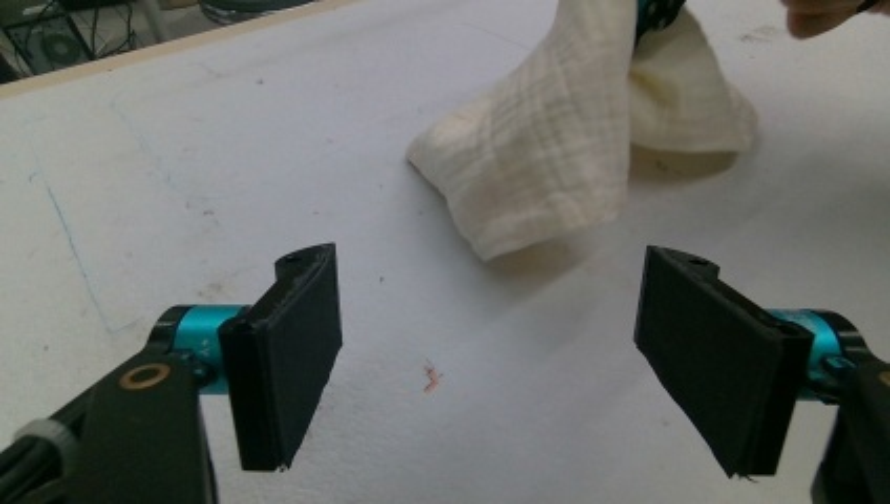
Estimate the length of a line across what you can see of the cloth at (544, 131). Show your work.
Physical size: about 16.3 cm
Opposite edges: (437, 187), (709, 45)
Size in pixels = sqrt((709 - 437)^2 + (187 - 45)^2) = 307 px
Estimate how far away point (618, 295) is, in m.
0.202
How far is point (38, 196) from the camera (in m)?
0.249
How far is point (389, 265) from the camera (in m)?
0.214
